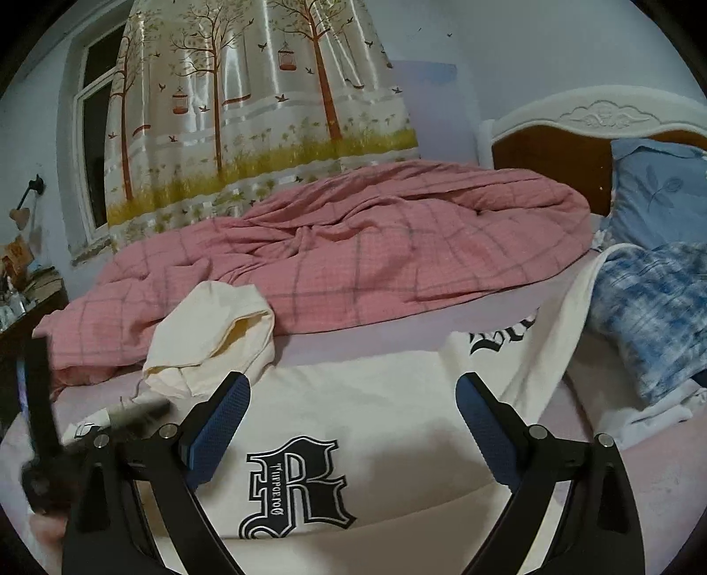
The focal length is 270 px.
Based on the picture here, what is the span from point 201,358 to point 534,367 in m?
0.468

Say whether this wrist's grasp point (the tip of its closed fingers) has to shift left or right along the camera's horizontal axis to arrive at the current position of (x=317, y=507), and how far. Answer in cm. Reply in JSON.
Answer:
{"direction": "left", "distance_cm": 3.3}

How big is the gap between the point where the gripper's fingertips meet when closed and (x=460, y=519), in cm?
16.3

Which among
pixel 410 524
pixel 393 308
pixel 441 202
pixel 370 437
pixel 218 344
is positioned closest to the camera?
pixel 410 524

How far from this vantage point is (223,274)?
550mm

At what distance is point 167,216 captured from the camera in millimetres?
836

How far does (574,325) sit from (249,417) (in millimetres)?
381

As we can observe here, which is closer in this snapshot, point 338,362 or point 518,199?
point 338,362

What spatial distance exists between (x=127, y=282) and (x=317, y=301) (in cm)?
45.5

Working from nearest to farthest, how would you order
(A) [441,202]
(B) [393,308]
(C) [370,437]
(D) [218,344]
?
(C) [370,437]
(D) [218,344]
(B) [393,308]
(A) [441,202]

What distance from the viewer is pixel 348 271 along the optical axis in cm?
46.6

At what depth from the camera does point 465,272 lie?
18.49 inches

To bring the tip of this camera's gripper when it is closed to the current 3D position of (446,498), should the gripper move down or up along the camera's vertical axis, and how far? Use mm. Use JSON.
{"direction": "down", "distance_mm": 131}

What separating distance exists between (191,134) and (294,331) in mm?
998

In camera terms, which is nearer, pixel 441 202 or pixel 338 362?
pixel 338 362

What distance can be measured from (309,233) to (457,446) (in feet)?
1.808

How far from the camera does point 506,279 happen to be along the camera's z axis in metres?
0.451

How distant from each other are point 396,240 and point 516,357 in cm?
28.5

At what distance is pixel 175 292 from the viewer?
0.496 metres

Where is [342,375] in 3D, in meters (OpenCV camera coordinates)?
(-0.014, 0.101, 0.346)

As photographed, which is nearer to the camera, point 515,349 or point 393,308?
point 515,349

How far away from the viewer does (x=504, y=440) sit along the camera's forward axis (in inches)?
2.60

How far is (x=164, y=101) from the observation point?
68.9 centimetres

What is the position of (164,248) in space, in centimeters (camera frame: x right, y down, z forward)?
(-48.5, -12.6, 57.0)

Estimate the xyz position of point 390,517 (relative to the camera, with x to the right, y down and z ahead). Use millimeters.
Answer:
(31, 180, 168)

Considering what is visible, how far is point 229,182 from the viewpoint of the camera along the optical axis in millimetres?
899

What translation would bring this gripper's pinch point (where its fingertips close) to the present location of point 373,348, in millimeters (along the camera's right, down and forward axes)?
(29, 38, 264)
